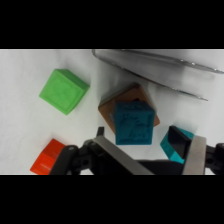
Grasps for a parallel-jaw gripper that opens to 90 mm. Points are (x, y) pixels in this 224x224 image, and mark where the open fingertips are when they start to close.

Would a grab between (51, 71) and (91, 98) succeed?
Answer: Yes

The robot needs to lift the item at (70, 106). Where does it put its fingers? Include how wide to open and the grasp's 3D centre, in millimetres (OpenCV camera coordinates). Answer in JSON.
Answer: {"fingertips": [[48, 74], [85, 109]], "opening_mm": 89, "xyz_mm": [-83, -39, 224]}

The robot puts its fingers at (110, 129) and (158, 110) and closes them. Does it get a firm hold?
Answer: Yes

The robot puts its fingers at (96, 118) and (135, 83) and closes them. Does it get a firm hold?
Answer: No

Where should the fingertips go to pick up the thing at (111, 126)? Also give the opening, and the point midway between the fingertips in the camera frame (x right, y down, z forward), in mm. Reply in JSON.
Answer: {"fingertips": [[111, 132], [150, 99]], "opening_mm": 83, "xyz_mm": [29, 6, 198]}

